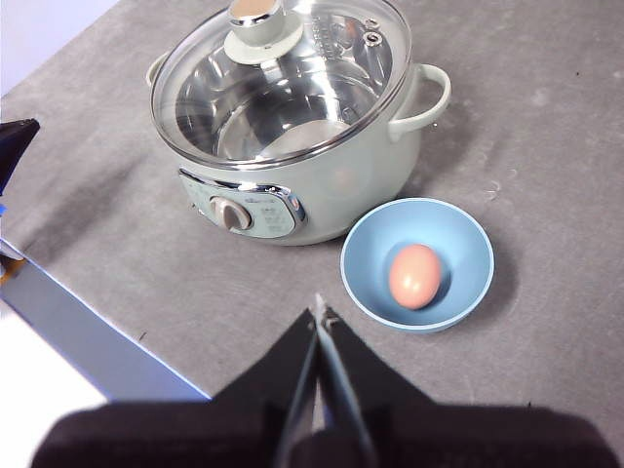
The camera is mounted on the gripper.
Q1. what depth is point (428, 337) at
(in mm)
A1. Roughly 378 mm from the viewpoint.

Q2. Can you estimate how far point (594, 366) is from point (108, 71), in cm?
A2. Roughly 75.0 cm in a straight line.

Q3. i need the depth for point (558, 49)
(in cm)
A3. Maybe 52.3 cm.

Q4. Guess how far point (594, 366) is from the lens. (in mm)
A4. 338 mm from the camera.

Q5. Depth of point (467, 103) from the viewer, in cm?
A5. I'd estimate 50.9 cm.

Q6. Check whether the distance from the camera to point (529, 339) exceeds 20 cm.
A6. Yes.

